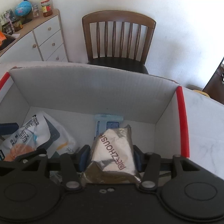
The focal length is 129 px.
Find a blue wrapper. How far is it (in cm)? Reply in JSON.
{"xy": [108, 120], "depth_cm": 22.0}
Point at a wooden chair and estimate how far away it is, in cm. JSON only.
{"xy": [119, 39], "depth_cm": 76.6}
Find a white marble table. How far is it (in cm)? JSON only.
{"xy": [208, 124], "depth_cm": 23.9}
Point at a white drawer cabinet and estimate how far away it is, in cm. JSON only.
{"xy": [45, 39], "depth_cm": 65.5}
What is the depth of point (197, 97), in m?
0.28
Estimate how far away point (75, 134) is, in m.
0.22
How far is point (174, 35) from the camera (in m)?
0.66
